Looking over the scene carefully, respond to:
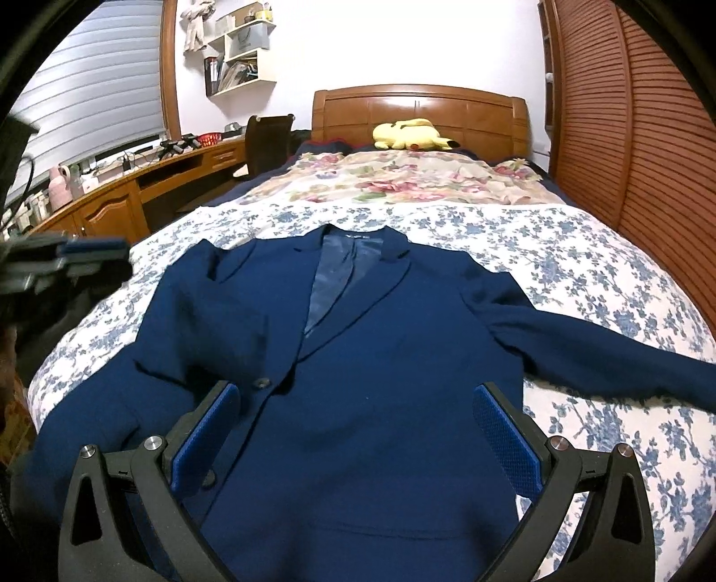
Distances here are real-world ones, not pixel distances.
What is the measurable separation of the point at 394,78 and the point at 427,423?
1893mm

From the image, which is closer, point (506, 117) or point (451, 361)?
point (451, 361)

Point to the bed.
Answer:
[582, 277]

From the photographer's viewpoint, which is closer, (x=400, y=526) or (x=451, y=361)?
(x=400, y=526)

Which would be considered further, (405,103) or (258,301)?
(405,103)

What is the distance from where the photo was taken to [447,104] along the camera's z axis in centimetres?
128.1

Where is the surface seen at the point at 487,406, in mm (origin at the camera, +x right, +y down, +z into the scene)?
(49, 38, 90)

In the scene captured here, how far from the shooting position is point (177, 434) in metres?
0.065

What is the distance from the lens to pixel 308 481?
0.503 ft

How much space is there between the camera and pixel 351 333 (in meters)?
0.270

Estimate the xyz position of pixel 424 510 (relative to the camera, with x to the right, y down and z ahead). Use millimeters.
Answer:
(43, 127, 134)

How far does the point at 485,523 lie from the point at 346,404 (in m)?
0.137

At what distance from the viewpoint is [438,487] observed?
5.74 inches

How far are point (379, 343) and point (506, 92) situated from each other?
186.8 cm

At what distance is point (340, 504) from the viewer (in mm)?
141

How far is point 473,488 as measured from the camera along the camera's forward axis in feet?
0.463

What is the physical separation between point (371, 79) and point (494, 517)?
6.513 ft

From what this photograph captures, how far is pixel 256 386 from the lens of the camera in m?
0.209
